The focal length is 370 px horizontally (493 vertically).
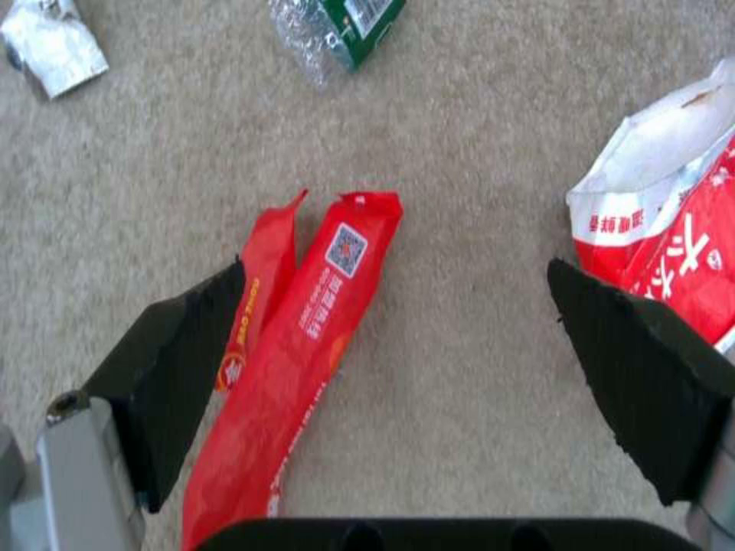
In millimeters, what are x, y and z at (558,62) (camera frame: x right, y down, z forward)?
(137, -115, 263)

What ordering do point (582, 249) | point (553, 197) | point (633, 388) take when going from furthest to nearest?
point (553, 197)
point (582, 249)
point (633, 388)

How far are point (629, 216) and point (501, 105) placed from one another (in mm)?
106

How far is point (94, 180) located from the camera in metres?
0.28

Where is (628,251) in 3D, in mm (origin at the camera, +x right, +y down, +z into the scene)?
(138, -10, 193)

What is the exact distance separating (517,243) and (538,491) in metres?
0.12

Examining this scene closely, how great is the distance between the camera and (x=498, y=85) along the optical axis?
26.4cm

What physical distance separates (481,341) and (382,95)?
0.487 ft

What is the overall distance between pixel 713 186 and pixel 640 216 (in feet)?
0.19

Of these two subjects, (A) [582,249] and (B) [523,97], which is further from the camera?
(B) [523,97]

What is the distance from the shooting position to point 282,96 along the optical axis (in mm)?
277

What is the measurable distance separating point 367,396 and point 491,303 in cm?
9.3

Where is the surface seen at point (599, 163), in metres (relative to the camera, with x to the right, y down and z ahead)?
(0.151, -0.055, 0.239)

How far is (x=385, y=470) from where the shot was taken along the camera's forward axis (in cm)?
23.5

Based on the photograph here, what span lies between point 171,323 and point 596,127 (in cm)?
27.8

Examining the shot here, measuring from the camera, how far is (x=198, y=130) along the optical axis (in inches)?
10.97

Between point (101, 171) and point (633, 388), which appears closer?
point (633, 388)

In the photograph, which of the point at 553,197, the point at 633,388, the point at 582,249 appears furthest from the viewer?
the point at 553,197

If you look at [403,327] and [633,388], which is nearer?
[633,388]

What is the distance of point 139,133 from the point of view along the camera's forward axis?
0.926ft

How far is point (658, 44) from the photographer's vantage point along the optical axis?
25.8 cm

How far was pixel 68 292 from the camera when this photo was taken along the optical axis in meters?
0.27

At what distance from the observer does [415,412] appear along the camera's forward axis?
238mm
